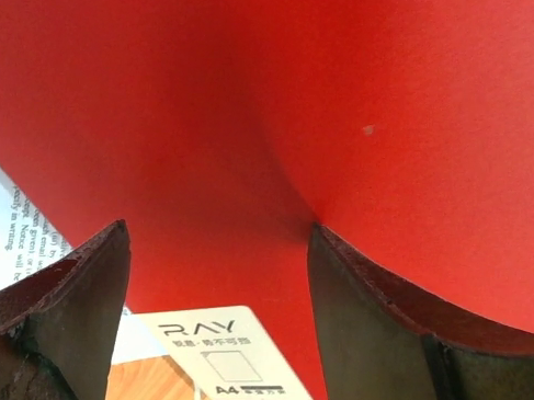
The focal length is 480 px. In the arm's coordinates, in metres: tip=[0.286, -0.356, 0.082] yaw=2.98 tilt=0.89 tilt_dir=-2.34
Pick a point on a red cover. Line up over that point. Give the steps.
Red cover: pixel (231, 73)
Going straight down, the gripper lands at: (204, 226)
Error right in the picture ~ -0.009 m, after correcting for the viewing angle (in raw pixels, the point is right of the landing spot)
Error up in the picture ~ 0.048 m
Picture right, in the arm's axes = (cos(yaw), sin(yaw)) = (cos(2.98), sin(2.98)) = (-0.987, 0.161)
Picture up, in the arm's axes = (-sin(yaw), cos(yaw)) = (-0.161, -0.987)
Move = error right * picture right + error up * picture up = -0.009 * (-0.987, 0.161) + 0.048 * (-0.161, -0.987) = (0.001, -0.049) m
New position = tip + move = (0.286, -0.356) + (0.001, -0.049) = (0.287, -0.405) m
Length of the move = sqrt(0.001**2 + (-0.049)**2) = 0.049 m
Lined up to begin with (within 0.02 m)? 0.049 >= 0.02, so no
